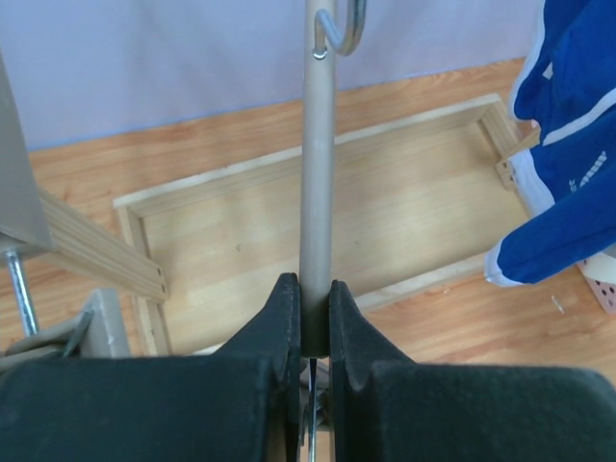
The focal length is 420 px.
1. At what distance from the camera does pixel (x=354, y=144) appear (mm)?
It's roughly 591 mm from the lens.
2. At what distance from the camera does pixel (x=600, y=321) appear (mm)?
It's roughly 549 mm from the lens.
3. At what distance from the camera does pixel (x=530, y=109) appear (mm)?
It's roughly 369 mm from the lens.
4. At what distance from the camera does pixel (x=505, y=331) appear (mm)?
It's roughly 543 mm from the lens.
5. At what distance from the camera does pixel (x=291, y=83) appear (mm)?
It's roughly 625 mm from the lens.
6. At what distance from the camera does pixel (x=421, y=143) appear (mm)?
It's roughly 632 mm from the lens.
